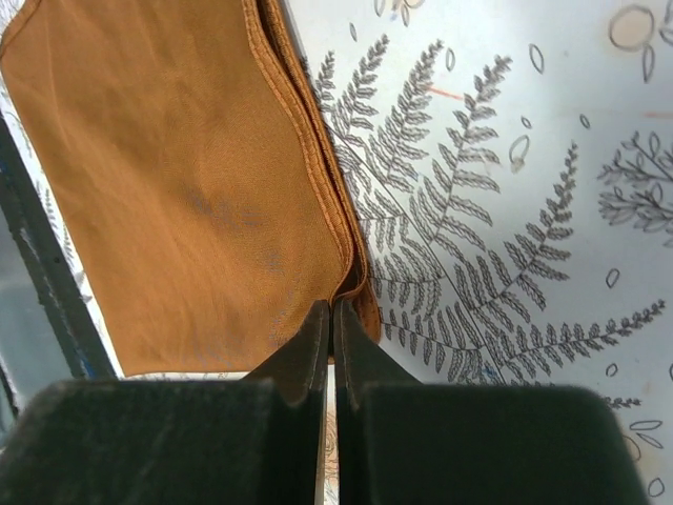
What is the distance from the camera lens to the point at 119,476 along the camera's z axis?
30mm

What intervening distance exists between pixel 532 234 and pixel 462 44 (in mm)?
55

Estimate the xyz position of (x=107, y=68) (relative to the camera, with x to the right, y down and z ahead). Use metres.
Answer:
(-0.124, -0.101, 0.220)

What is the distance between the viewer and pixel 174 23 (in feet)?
0.582

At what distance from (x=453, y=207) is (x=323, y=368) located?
6.5cm

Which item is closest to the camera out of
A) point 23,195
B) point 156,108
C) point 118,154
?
point 156,108

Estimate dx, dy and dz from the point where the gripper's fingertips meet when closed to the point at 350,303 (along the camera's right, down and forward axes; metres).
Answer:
(0.006, -0.003, -0.007)

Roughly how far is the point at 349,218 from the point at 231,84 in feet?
0.242

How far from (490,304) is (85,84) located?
0.252 m

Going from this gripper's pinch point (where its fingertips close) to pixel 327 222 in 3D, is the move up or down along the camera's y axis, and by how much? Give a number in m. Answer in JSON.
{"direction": "up", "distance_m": 0.032}

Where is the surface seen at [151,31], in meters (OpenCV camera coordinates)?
(-0.085, -0.104, 0.188)

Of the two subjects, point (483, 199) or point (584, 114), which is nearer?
point (584, 114)

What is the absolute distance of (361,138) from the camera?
13.8 cm

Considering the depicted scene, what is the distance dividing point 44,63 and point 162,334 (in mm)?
189

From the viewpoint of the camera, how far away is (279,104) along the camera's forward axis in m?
0.152

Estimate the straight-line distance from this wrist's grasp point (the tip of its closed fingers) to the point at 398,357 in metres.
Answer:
0.030

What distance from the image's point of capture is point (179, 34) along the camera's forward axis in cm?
17.6

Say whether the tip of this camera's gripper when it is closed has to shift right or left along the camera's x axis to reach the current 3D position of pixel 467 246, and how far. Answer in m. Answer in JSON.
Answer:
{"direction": "right", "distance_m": 0.041}

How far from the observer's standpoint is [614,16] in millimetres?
90

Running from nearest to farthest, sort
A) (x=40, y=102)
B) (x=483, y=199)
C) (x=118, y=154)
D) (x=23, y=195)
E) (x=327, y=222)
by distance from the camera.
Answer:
(x=483, y=199), (x=327, y=222), (x=118, y=154), (x=40, y=102), (x=23, y=195)

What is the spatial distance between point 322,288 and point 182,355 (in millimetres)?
129

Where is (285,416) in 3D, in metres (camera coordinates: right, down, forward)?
(-0.005, 0.016, 0.042)

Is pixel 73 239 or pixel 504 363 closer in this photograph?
pixel 504 363

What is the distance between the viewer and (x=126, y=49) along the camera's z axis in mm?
205

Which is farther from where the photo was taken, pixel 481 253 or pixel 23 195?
pixel 23 195

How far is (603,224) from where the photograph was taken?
10.1 cm

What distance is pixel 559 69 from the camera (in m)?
0.098
